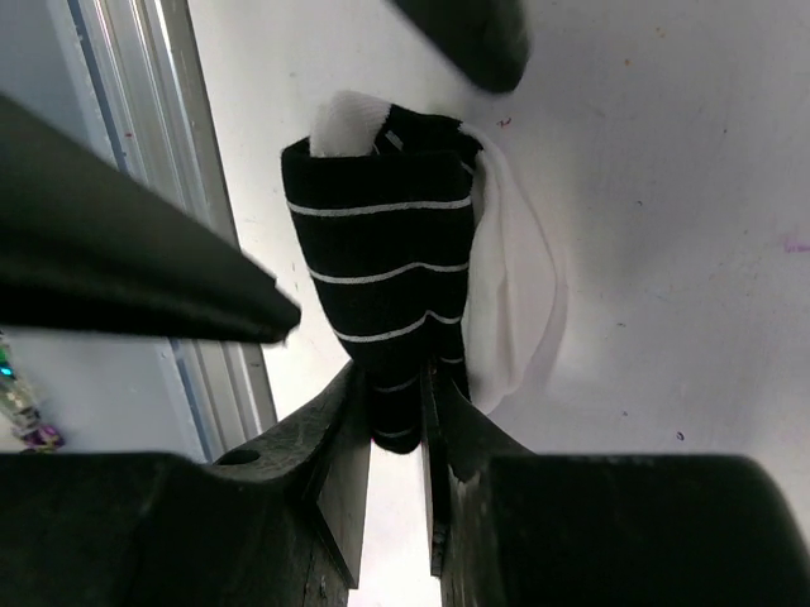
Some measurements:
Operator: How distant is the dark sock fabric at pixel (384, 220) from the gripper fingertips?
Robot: 0.055 m.
